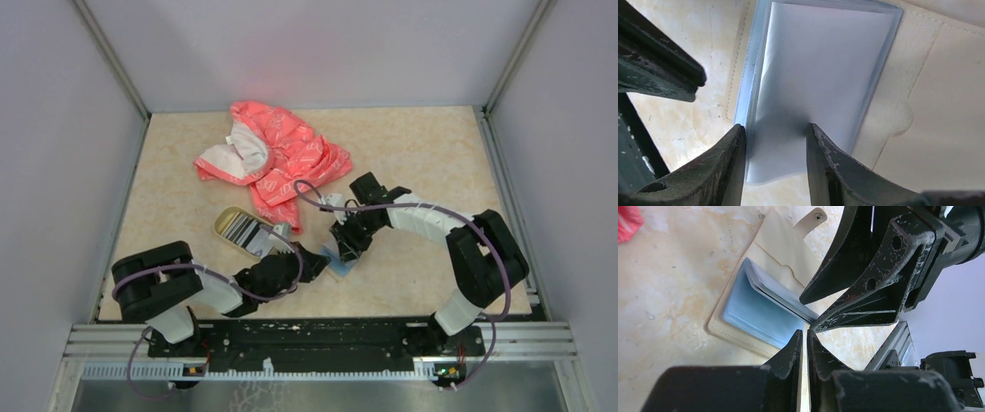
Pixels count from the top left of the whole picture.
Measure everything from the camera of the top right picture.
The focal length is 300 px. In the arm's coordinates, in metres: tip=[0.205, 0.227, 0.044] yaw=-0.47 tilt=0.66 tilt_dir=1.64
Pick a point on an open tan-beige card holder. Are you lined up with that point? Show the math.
Open tan-beige card holder: pixel (973, 115)
Spot straight below the gripper: (777, 130)
Error right in the image ≈ 0.091 m
Error up in the image ≈ 0.010 m
Image right, in the arm's axes = (cos(yaw), sin(yaw)) = (cos(-0.47), sin(-0.47)) = (0.892, -0.453)
Image up, in the arm's axes = (-sin(yaw), cos(yaw)) = (0.453, 0.892)
Move = error right * image right + error up * image up = 0.091 * (0.892, -0.453) + 0.010 * (0.453, 0.892) = (0.086, -0.032) m
Target = tip + move = (0.205, 0.227) + (0.086, -0.032) = (0.291, 0.195) m
Distance to move = sqrt(0.086^2 + (-0.032)^2) = 0.092 m
Lined up (within 0.02 m)? 0.092 >= 0.02, so no
